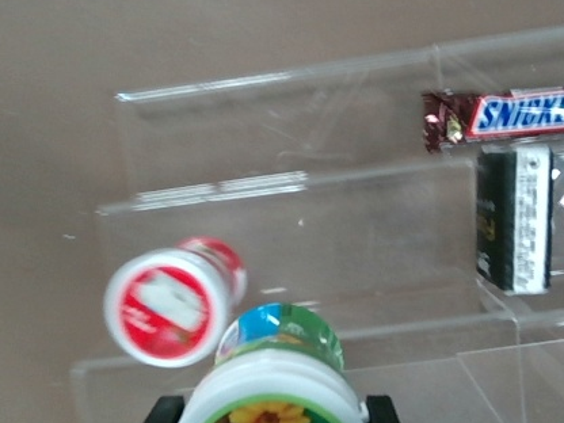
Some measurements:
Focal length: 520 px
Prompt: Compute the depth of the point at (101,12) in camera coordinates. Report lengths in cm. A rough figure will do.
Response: roughly 41cm

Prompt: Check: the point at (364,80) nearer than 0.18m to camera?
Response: no

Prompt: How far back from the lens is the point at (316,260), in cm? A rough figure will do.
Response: roughly 41cm

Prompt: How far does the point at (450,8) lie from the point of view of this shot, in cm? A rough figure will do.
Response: roughly 39cm

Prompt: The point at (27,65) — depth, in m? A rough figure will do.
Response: roughly 0.42m

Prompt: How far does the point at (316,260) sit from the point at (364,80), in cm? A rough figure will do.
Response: roughly 14cm

